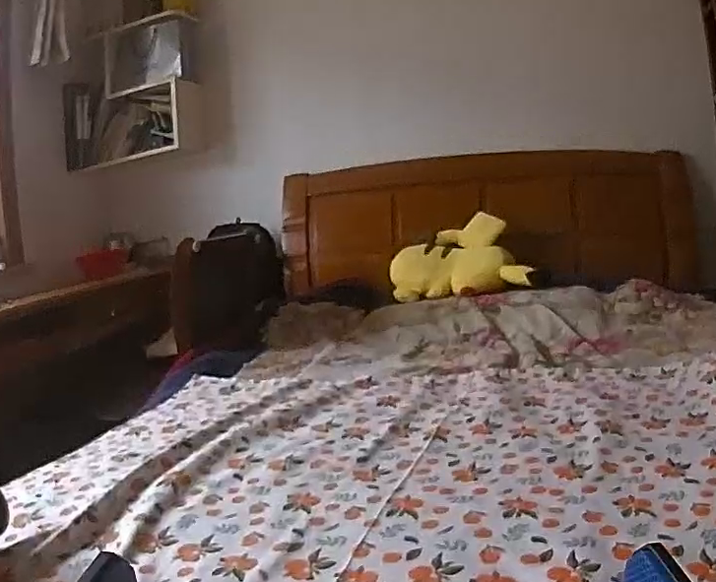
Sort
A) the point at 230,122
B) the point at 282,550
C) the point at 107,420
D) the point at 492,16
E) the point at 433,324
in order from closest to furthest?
1. the point at 282,550
2. the point at 107,420
3. the point at 433,324
4. the point at 492,16
5. the point at 230,122

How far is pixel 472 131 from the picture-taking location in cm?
220.2

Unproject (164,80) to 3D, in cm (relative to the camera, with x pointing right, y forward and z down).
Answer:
(-76.6, 224.7, -86.1)

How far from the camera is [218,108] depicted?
243.4cm

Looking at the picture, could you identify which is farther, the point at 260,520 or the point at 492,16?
the point at 492,16

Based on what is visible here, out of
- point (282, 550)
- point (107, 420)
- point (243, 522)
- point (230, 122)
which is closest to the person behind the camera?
point (282, 550)

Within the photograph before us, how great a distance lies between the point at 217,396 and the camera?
134.7cm

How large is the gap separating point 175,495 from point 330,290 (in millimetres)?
1369

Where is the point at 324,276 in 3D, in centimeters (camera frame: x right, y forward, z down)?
(-12.4, 225.9, -5.6)

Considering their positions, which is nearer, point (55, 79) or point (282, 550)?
point (282, 550)

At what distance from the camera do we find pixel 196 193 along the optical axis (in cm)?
250.4

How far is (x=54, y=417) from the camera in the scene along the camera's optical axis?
1597 millimetres

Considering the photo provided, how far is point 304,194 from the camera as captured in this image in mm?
2323

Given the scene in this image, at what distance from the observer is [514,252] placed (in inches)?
81.64

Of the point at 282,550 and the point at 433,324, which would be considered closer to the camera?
the point at 282,550

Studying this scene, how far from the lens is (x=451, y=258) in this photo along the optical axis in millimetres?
1993

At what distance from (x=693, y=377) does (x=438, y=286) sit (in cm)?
103.5

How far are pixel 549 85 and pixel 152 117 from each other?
154.6 cm

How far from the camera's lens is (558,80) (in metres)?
2.10

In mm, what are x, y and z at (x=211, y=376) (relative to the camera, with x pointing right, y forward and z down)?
(-366, 1472, 207)

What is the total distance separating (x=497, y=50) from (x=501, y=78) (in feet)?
0.37

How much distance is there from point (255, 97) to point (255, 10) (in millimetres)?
391

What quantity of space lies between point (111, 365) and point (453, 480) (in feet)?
4.85
